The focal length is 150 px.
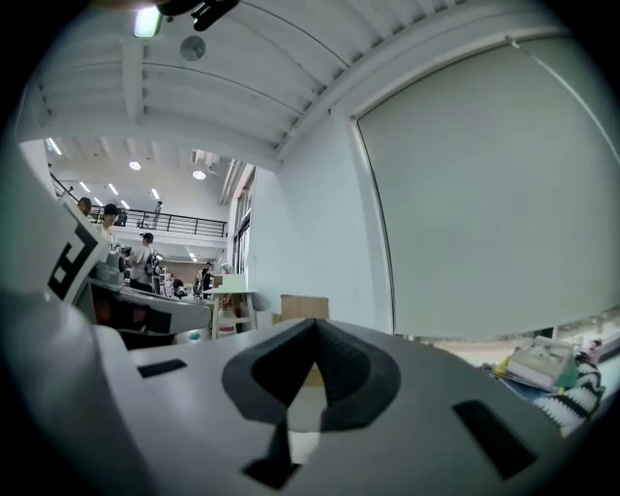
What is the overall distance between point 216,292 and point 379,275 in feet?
4.774

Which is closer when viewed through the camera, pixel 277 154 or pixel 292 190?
pixel 292 190

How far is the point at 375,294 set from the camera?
2.386 feet

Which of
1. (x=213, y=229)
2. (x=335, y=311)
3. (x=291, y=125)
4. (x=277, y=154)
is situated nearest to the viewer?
(x=335, y=311)

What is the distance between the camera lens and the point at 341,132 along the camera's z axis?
1.003 m

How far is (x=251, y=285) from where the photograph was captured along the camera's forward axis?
2.391m

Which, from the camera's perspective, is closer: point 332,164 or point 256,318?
point 332,164

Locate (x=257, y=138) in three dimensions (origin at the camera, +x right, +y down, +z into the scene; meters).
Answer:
(-0.745, -1.467, 1.618)

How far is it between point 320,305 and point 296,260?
484 mm

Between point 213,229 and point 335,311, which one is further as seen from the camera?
point 213,229

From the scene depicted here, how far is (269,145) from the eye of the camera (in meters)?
1.769

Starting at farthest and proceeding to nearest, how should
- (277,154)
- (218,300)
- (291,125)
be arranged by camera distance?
1. (277,154)
2. (291,125)
3. (218,300)

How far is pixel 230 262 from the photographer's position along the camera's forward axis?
527.3cm

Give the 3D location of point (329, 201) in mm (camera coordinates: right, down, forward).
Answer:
(127, -346, 1073)

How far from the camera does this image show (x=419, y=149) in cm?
73.0

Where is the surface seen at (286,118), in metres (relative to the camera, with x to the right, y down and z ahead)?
(-0.319, -1.540, 1.398)

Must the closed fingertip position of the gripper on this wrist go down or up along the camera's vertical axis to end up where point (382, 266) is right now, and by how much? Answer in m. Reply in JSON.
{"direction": "down", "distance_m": 0.062}

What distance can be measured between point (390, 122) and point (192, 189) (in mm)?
7657

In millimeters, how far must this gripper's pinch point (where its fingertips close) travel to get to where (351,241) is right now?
825

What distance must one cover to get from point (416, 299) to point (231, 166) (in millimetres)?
5990

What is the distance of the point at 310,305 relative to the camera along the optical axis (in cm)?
110.5

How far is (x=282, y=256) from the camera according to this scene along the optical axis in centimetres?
156.7

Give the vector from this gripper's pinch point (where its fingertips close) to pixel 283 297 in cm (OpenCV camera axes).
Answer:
(-28.3, 43.7, 127.0)

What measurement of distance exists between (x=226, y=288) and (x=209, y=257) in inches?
278.75

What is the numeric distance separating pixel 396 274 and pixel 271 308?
4.748 ft

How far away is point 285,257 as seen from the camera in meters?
1.522

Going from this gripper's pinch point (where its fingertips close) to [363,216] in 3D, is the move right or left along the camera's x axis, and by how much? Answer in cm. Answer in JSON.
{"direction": "right", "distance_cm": 29.8}
